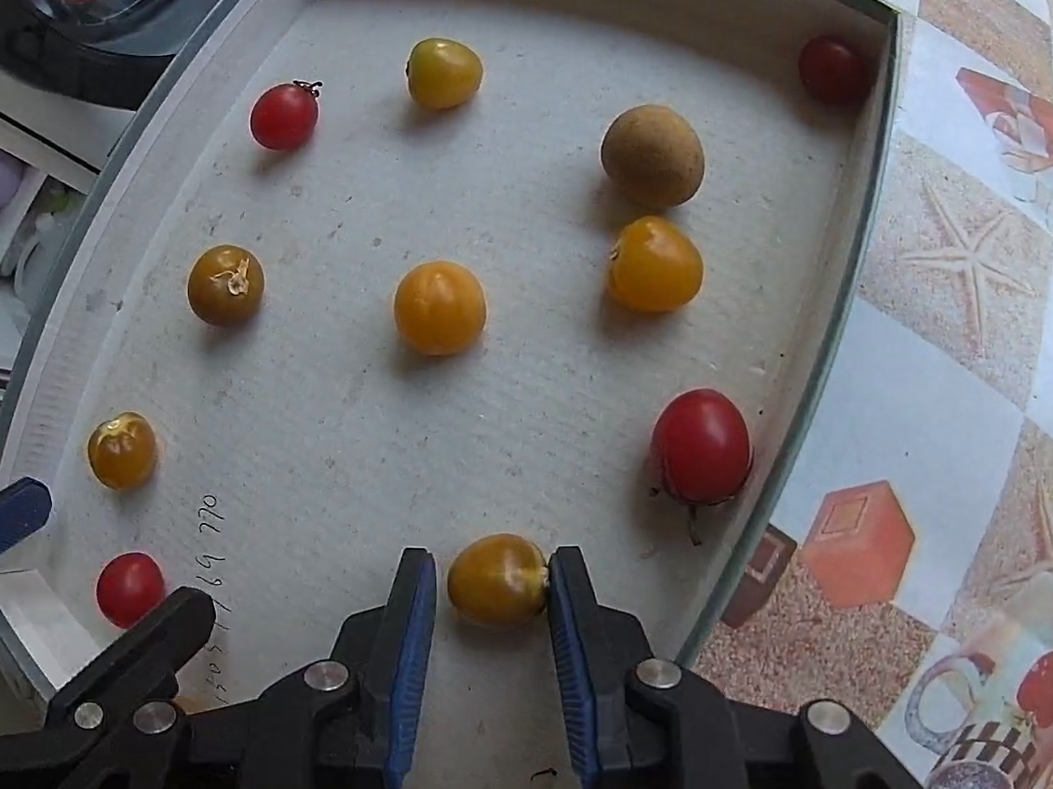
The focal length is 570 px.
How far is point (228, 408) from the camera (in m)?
0.153
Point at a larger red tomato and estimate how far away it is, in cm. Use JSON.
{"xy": [700, 444], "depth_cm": 10.7}
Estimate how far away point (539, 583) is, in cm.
11.6
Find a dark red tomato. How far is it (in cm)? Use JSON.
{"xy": [831, 66], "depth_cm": 11.2}
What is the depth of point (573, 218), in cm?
13.6
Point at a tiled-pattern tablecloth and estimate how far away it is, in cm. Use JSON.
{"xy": [967, 366], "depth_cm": 11.0}
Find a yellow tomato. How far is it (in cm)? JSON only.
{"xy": [496, 580], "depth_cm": 11.4}
